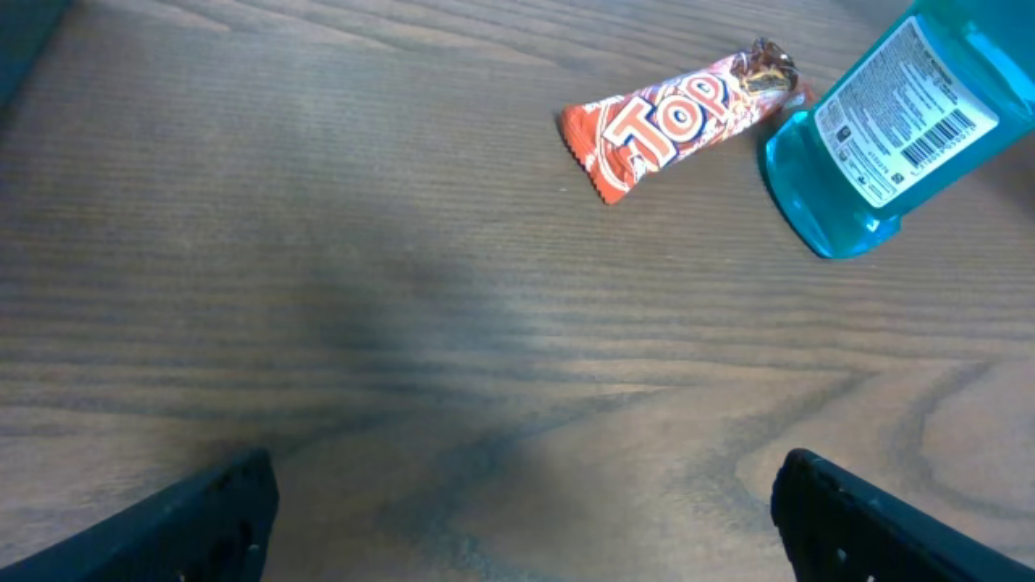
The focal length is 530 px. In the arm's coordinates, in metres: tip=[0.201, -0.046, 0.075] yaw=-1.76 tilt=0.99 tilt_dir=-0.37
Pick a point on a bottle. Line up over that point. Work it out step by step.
Bottle: at (929, 105)
Spot straight below the gripper: (446, 523)
Offset right in the image ≈ 0.169 m
Offset up in the image ≈ 0.149 m
Image right, in the arm's axes = (cos(yaw), sin(yaw)) = (cos(-1.76), sin(-1.76)) = (-0.188, -0.982)
Image up, in the arm's axes = (-sin(yaw), cos(yaw)) = (0.982, -0.188)
Move = offset right × image right + offset up × image up = 0.169 × (-0.188, -0.982) + 0.149 × (0.982, -0.188) = (0.115, -0.194) m
New position = tip + move = (0.201, -0.046) + (0.115, -0.194) = (0.316, -0.240) m
Distance to move = √(0.115² + (-0.194)²) = 0.226 m
Lined up already (within 0.02 m)? 0.226 ≥ 0.02, so no
